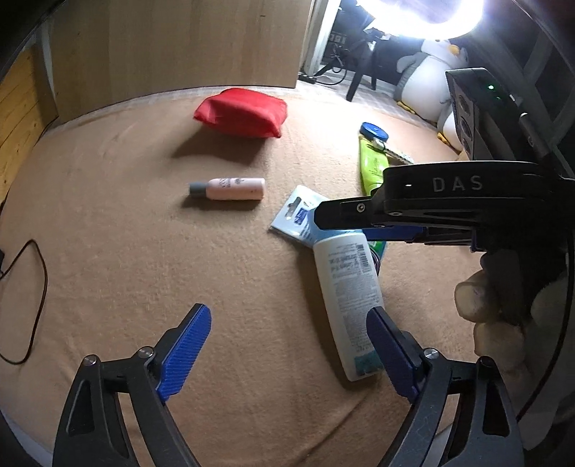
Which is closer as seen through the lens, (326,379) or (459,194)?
(459,194)

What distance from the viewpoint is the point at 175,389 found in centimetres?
6.4

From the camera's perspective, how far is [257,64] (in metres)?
0.308

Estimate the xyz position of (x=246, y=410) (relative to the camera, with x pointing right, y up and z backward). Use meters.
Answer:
(-0.031, -0.122, -0.128)

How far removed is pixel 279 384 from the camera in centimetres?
14.2

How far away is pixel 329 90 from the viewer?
39.3cm

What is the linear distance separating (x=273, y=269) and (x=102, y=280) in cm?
16.2

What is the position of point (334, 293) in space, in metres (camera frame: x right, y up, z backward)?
(0.035, -0.037, -0.163)

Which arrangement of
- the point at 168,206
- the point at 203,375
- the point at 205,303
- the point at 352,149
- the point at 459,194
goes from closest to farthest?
the point at 459,194
the point at 203,375
the point at 205,303
the point at 168,206
the point at 352,149

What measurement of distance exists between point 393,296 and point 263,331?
126 mm

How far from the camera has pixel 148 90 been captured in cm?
28.7

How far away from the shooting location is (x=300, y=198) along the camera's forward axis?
216 millimetres

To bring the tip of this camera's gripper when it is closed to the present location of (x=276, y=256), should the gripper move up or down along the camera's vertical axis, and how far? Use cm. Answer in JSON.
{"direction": "up", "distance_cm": 2.4}

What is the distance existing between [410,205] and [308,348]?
131 mm

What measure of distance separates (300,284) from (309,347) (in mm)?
53

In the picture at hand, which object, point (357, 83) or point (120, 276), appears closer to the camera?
point (120, 276)

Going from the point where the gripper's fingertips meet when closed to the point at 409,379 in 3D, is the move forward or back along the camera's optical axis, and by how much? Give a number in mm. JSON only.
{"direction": "back", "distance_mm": 70}

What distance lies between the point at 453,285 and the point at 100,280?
0.381 meters

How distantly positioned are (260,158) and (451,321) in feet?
0.958

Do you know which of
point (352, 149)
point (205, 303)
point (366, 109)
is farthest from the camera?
point (366, 109)

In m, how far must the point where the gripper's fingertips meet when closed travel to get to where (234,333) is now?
0.057

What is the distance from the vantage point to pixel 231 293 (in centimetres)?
16.8

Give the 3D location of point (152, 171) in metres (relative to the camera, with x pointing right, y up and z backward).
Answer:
(-0.157, 0.085, -0.209)

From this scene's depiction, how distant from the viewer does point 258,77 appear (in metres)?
0.332

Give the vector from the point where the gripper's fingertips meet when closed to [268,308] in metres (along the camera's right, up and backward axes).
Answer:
(-0.015, -0.015, -0.038)

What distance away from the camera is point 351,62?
36.6 cm

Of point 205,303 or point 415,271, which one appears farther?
point 415,271
